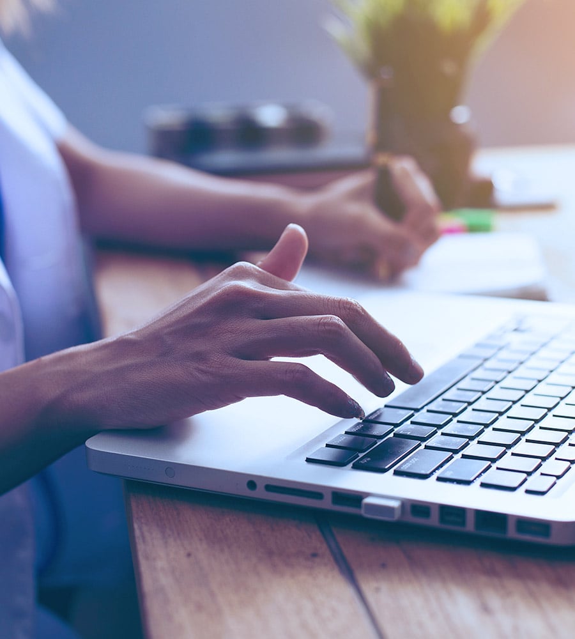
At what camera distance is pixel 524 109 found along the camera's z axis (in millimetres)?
2279

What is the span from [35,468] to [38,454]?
0.01m

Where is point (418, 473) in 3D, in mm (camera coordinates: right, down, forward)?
(65, 76, 362)

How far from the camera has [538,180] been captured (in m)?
1.28

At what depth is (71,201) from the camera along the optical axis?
91 centimetres

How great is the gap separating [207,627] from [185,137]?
1.18 meters

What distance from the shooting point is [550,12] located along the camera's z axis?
7.16ft

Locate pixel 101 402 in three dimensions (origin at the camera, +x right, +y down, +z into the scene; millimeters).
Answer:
(-112, 50, 443)

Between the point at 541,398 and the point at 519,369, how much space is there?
5 centimetres

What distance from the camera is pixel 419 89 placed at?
3.64 ft

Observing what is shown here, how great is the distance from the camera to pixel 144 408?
434 millimetres

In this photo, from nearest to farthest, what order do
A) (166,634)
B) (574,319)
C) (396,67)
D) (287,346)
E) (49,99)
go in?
1. (166,634)
2. (287,346)
3. (574,319)
4. (396,67)
5. (49,99)

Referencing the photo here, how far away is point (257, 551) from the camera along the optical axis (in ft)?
1.17

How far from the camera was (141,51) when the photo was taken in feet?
6.83

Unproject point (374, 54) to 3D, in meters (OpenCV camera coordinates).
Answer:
(0.14, -0.42, 1.16)

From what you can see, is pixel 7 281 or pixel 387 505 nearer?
pixel 387 505

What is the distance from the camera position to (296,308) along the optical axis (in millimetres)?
451

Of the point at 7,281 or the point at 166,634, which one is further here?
the point at 7,281

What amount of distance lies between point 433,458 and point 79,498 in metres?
0.63

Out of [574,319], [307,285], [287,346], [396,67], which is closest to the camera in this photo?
[287,346]

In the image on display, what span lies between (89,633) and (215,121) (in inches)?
35.7

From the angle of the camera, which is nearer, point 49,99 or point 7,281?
point 7,281

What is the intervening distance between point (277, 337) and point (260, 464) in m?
0.08
